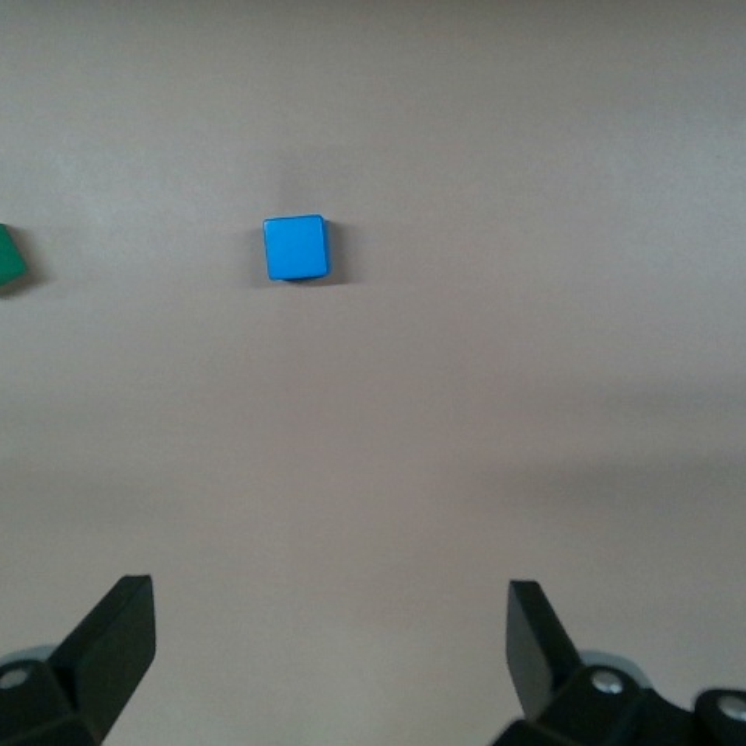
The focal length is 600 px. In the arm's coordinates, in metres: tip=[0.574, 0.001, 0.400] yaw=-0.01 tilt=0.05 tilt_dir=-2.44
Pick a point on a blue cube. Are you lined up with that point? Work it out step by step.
Blue cube: at (296, 240)
Where the gripper would land: (377, 376)
Error right in the image ≈ -0.062 m
Error up in the image ≈ 0.121 m
Image right, in the arm's axes = (cos(yaw), sin(yaw)) = (cos(-0.01), sin(-0.01)) = (1.000, -0.010)
Image up, in the arm's axes = (-sin(yaw), cos(yaw)) = (0.010, 1.000)
Move = error right × image right + error up × image up = -0.062 × (1.000, -0.010) + 0.121 × (0.010, 1.000) = (-0.061, 0.122) m
New position = tip + move = (0.574, 0.001) + (-0.061, 0.122) = (0.513, 0.123) m
Distance to move = √((-0.061)² + 0.122²) = 0.136 m
Lined up (within 0.02 m)? 0.136 ≥ 0.02, so no
